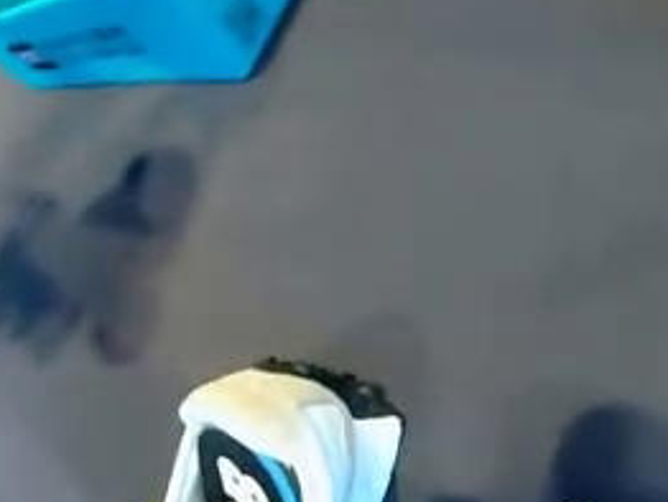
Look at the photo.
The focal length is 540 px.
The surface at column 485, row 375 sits 28.3 cm from the camera.
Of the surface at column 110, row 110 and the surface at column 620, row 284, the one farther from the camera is the surface at column 110, row 110.
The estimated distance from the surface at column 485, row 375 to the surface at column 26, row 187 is 50.4 cm.
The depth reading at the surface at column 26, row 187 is 51.9 cm.
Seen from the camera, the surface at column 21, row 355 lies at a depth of 43.8 cm.
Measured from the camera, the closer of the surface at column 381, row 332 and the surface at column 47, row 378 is the surface at column 381, row 332.
